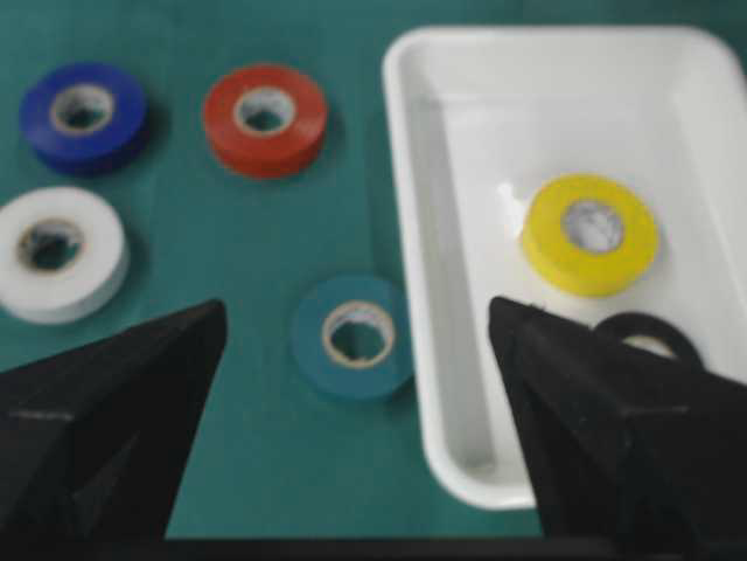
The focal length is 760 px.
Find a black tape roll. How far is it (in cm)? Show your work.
Pixel: (621, 326)
Endpoints: (608, 318), (696, 349)
Size in the image = √((696 − 608)² + (349 − 318)²) = 93 px
Physical size ≈ 4.8 cm
Distance = focal length × physical size / size in the image = 760 × 4.8 / 93 = 39.2 cm
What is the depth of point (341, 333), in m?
0.406
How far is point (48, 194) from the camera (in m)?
0.417
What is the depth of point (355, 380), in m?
0.378
